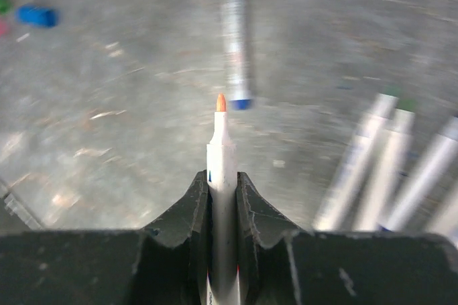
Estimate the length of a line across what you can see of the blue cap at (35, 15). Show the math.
Actual size ≈ 3.6 cm
Edges: (16, 13), (58, 19)
Size in pixels = sqrt((58 - 16)^2 + (19 - 13)^2) = 42 px
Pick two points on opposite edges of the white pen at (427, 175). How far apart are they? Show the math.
Actual size ≈ 1.5 cm
Edges: (415, 167), (436, 181)
Size in pixels = sqrt((436 - 415)^2 + (181 - 167)^2) = 25 px
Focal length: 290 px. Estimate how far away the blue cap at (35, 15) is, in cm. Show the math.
Depth = focal length * actual size / size in pixels = 290 * 3.6 / 42 = 24.9 cm
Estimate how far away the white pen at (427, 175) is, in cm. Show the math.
Depth = focal length * actual size / size in pixels = 290 * 1.5 / 25 = 17.4 cm
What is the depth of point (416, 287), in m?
0.03
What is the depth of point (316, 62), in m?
0.19
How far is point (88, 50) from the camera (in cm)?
25.3
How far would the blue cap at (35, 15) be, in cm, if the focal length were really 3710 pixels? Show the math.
Depth = focal length * actual size / size in pixels = 3710 * 3.6 / 42 = 318.0 cm
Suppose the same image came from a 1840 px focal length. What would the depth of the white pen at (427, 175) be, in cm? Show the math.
Depth = focal length * actual size / size in pixels = 1840 * 1.5 / 25 = 110.4 cm
